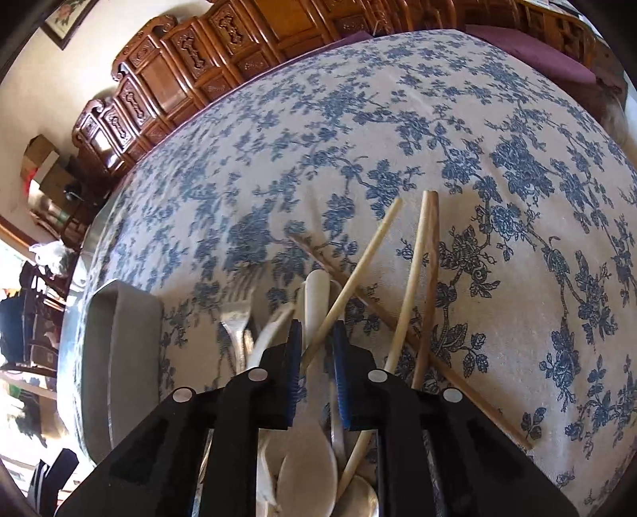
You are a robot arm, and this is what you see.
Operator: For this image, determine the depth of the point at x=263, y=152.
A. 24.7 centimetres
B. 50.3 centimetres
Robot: A
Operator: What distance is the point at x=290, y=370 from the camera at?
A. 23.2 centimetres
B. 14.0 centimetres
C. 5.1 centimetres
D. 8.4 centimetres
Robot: D
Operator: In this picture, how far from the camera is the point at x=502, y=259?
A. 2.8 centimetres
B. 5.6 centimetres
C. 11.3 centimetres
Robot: C
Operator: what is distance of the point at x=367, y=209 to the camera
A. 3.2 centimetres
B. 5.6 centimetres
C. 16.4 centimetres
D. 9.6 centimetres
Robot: C
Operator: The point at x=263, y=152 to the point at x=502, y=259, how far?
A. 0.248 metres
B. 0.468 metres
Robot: A
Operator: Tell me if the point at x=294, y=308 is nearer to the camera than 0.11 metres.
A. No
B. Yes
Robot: A
